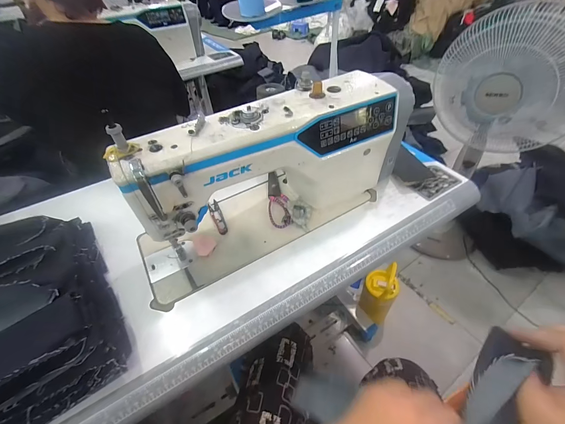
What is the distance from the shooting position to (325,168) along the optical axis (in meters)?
0.467

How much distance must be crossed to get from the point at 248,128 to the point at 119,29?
2.350 ft

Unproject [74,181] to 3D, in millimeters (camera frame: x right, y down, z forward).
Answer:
(-632, -92, 825)

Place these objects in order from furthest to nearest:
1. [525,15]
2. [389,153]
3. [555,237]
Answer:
[555,237], [525,15], [389,153]

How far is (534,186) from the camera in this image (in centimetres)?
101.2

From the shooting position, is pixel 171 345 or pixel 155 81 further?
pixel 155 81

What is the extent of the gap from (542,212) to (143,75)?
143.7 centimetres

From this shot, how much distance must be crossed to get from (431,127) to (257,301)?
158.7 centimetres

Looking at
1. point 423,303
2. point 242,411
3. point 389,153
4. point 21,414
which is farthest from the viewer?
point 423,303

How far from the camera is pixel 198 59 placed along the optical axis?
1.246 m

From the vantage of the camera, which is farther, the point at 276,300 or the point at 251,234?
the point at 251,234

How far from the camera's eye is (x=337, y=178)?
1.666 feet

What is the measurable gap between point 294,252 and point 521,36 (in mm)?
815

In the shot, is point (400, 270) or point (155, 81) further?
point (400, 270)

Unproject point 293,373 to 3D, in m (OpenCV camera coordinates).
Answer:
(0.019, 0.286, 0.483)

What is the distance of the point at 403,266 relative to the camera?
122.2cm

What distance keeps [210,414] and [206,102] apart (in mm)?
1422

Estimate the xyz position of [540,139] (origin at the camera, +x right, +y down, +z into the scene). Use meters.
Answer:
(0.836, -0.233, 0.881)

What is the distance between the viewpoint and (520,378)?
0.228 meters

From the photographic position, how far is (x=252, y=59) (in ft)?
7.270

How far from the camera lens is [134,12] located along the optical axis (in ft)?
3.458

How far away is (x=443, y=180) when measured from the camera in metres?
0.603

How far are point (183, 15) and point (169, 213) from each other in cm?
116.5
